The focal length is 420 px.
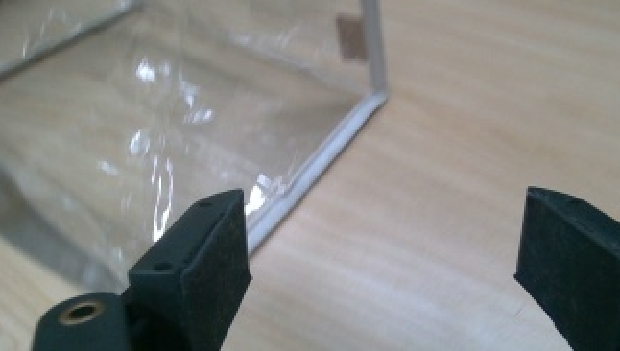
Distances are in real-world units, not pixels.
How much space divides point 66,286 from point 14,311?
22 mm

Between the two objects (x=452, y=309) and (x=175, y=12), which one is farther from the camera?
(x=175, y=12)

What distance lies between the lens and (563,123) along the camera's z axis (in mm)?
263

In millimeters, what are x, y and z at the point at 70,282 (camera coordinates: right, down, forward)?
(-115, 52, 211)

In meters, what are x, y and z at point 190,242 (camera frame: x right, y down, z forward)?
(-0.021, 0.012, 0.075)

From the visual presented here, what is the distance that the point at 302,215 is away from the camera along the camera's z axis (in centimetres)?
23.0

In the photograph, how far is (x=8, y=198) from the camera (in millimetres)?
248

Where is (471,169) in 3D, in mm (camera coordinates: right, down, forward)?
(97, -3, 243)

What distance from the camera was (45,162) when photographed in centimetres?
26.5

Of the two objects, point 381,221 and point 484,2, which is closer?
point 381,221

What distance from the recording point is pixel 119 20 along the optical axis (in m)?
0.37

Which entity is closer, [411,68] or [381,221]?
[381,221]

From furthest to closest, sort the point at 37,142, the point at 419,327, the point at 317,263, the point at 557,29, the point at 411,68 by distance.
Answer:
the point at 557,29, the point at 411,68, the point at 37,142, the point at 317,263, the point at 419,327

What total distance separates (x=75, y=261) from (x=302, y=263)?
114 millimetres

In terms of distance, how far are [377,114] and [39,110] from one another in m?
0.23

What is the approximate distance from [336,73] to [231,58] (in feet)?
0.27

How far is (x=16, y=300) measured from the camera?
0.21 meters

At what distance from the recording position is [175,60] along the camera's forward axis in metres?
0.33

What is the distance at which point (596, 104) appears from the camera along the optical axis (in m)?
0.27

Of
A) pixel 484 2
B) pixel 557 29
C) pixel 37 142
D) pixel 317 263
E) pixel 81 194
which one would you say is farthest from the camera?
pixel 484 2

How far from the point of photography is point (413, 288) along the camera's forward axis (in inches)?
7.78

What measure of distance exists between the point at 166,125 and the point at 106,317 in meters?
0.23

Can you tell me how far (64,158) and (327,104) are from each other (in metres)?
0.17
